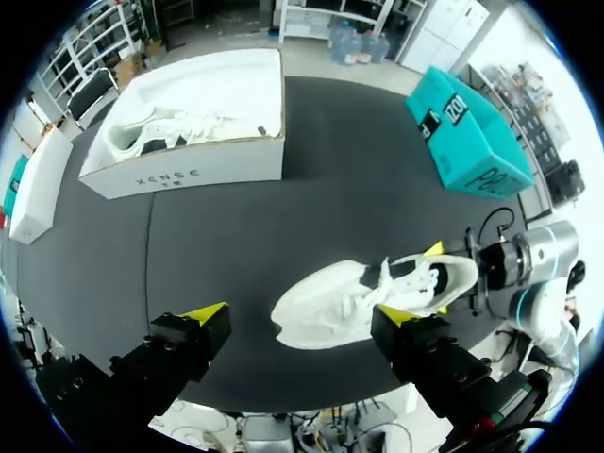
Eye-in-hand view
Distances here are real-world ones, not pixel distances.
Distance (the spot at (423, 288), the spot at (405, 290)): 28 mm.
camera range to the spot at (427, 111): 353 mm.
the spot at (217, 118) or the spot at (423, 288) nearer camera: The spot at (423, 288).
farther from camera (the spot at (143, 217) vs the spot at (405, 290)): The spot at (143, 217).
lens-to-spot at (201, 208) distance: 285 mm.
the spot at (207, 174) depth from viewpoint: 264 mm.
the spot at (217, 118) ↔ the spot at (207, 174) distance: 87 mm.
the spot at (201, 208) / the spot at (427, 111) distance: 536 mm.
